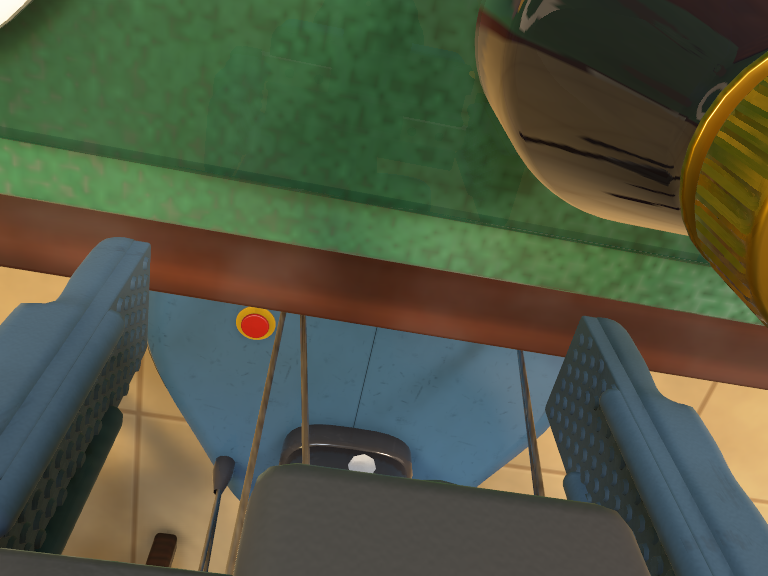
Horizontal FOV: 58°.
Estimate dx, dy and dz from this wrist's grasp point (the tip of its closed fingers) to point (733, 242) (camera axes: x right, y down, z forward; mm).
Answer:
(47, -15, -75)

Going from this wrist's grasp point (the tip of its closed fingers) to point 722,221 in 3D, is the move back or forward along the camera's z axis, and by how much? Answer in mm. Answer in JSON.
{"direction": "back", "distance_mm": 73}

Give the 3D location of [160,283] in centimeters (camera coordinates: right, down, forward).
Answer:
(-7.4, -0.1, 22.9)

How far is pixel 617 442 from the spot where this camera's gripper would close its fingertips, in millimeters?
60

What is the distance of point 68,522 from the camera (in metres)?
0.110

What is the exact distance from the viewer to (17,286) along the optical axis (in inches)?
43.89

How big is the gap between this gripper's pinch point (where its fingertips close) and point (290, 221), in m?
0.065

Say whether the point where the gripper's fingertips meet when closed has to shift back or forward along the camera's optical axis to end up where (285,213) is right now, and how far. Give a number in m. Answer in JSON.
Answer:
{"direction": "forward", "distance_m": 0.051}

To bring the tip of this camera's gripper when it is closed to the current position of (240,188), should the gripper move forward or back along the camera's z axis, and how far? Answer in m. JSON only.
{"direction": "forward", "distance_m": 0.047}

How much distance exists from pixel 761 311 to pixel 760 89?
0.027 metres

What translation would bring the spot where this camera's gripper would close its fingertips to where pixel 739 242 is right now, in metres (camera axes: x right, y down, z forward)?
(0.047, -0.015, -0.076)

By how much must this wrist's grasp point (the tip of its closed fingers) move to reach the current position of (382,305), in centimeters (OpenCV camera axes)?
(0.4, -0.4, 7.7)

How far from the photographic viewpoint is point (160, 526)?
1.390 m

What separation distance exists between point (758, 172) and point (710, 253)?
0.057ft

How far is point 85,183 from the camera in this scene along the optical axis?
203 millimetres

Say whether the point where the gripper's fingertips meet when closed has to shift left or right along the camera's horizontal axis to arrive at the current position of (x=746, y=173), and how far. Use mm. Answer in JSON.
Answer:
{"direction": "right", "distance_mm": 47}

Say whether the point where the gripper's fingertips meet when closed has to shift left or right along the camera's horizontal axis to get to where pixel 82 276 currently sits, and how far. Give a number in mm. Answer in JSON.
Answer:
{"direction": "left", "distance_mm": 51}

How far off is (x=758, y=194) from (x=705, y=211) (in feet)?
0.044

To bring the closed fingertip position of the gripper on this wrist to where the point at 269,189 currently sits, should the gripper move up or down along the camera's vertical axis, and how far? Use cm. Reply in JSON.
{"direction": "up", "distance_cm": 3.9}

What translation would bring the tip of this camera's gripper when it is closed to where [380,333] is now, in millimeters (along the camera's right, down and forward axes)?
(1, 46, 691)
